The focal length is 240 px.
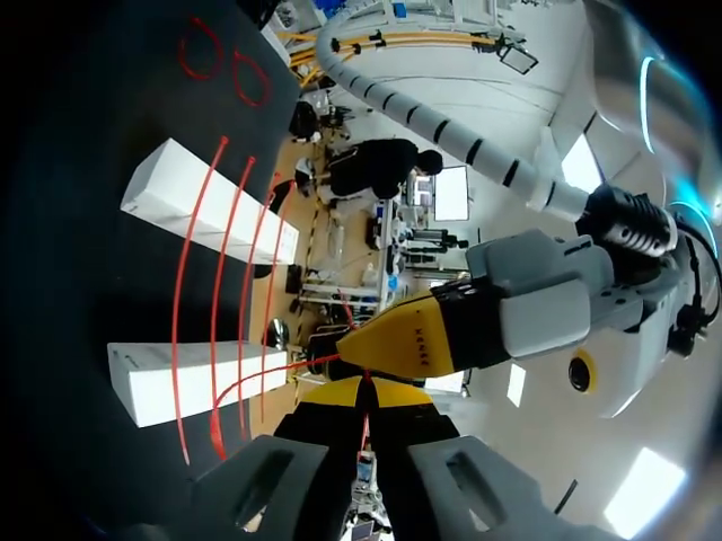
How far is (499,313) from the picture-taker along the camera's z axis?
0.07m

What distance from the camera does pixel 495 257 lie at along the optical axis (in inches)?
3.02

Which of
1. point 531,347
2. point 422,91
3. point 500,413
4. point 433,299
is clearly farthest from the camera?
point 500,413

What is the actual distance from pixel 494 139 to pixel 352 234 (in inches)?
94.52

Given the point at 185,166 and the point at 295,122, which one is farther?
the point at 295,122

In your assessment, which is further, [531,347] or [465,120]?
[465,120]

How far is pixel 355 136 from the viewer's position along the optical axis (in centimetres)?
280.1

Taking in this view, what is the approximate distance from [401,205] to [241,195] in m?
1.98

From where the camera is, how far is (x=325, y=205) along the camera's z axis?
235.6cm

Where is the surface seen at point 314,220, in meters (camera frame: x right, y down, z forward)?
(-0.502, -0.528, 2.189)

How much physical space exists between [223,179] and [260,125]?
26.5 cm

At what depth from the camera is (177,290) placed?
0.18 metres

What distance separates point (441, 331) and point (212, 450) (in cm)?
49.0

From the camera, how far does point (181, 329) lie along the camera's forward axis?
274mm

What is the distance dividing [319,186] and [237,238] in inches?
81.40

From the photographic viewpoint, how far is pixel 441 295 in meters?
0.09

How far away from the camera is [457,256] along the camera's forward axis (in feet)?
18.27

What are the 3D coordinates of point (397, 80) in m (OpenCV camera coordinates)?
(0.308, -1.961, 1.780)

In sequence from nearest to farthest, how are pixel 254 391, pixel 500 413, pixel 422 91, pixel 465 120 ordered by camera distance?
pixel 254 391, pixel 422 91, pixel 465 120, pixel 500 413

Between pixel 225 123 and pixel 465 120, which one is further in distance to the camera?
pixel 465 120

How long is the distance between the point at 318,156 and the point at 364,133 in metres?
1.01

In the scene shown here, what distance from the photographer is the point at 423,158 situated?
1.65 m

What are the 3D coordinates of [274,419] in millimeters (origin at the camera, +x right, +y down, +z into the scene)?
(-768, 1201, 1611)
